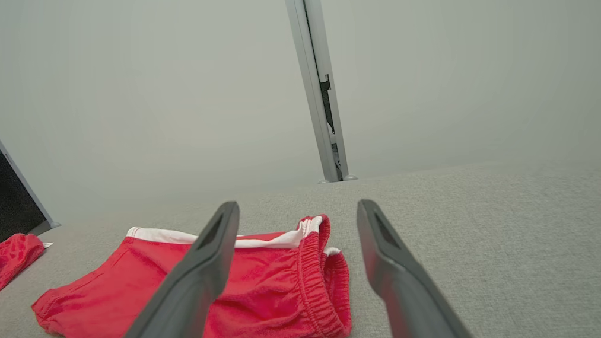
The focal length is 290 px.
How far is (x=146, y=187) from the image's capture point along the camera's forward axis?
0.871 metres

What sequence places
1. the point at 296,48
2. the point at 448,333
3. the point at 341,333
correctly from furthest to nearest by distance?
the point at 296,48 > the point at 341,333 > the point at 448,333

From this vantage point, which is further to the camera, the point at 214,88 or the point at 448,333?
the point at 214,88

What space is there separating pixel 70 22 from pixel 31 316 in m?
0.692

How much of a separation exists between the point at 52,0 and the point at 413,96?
892 mm

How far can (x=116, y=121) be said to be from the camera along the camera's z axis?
2.581ft

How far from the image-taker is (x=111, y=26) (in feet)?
2.220

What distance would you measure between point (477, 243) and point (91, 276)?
0.414 m

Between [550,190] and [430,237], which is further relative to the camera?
[550,190]

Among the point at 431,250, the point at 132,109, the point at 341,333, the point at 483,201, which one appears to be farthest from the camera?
the point at 132,109

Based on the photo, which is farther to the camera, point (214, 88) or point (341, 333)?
point (214, 88)

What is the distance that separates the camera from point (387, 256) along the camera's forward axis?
0.276ft

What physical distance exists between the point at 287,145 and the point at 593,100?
0.684m

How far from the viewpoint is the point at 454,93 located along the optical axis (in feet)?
2.162

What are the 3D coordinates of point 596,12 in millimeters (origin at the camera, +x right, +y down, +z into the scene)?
(578, -305, 552)

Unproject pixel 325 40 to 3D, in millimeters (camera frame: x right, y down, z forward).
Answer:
(54, -284, 647)

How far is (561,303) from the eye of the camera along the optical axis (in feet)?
0.692

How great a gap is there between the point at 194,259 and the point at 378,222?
0.057m

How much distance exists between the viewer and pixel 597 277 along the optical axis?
0.735ft

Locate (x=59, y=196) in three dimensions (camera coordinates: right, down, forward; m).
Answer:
(-0.792, 0.091, 0.930)

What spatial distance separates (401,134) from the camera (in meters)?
0.717

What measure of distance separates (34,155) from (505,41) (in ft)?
4.255

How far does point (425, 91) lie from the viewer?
26.19 inches
